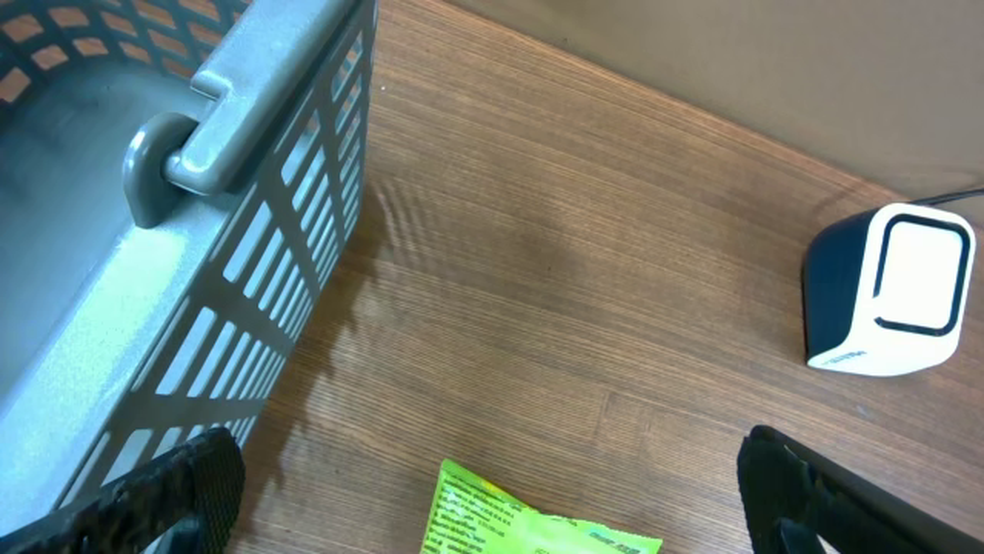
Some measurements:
> If the camera pans right, will the grey plastic basket at <182, 186> drift toward the middle of the frame?
A. yes
B. no
B. no
> Is it false that the white barcode scanner at <889, 259> sits right of the photo's centre?
A. yes
B. no
B. no
